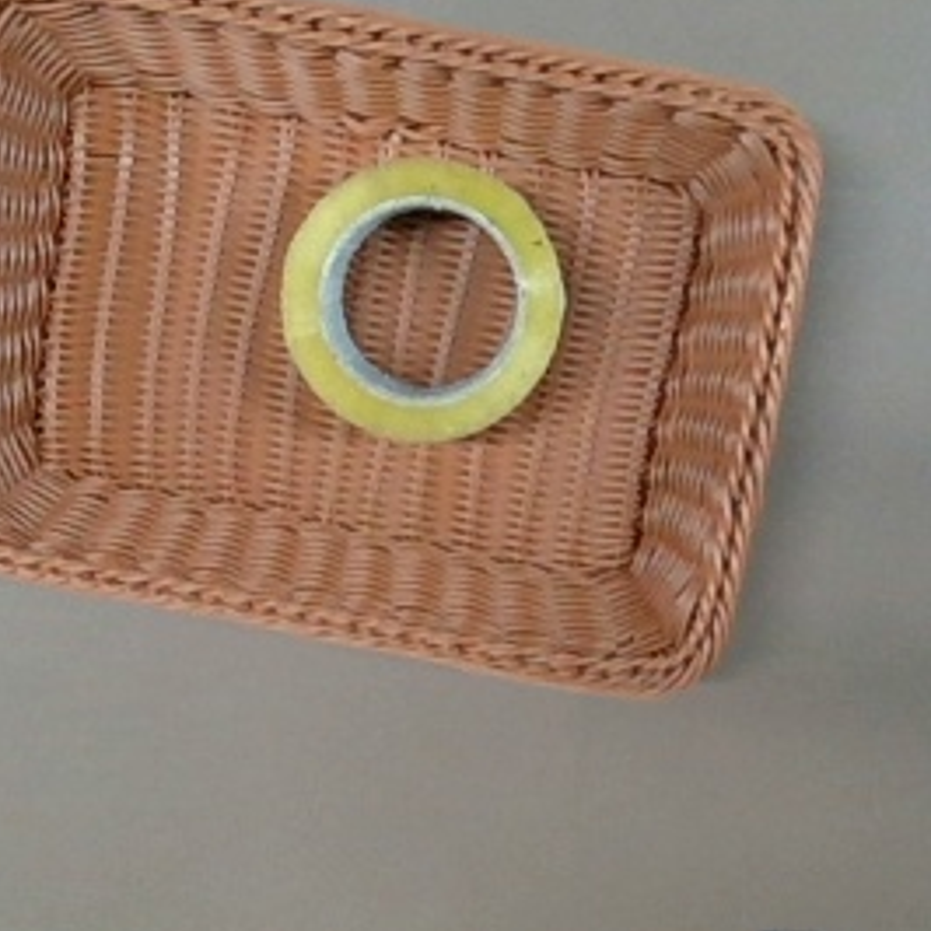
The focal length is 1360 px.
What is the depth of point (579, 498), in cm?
60.2
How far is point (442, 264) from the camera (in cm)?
59.0
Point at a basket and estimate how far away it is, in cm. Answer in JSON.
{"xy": [120, 435], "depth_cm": 60.6}
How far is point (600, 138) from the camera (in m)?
0.556
